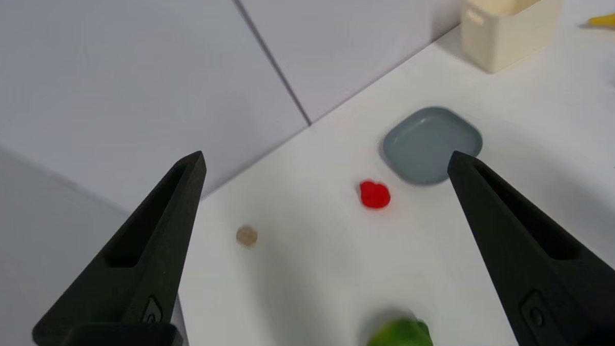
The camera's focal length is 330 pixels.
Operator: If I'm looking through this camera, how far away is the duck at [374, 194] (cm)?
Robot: 53.0 cm.
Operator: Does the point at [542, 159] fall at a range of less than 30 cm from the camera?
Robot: No.
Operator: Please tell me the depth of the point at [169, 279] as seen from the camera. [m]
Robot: 0.086 m.
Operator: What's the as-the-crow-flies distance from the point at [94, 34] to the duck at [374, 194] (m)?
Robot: 0.454 m.
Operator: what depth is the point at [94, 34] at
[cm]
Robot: 43.1 cm.
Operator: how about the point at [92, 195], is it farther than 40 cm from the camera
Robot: Yes.
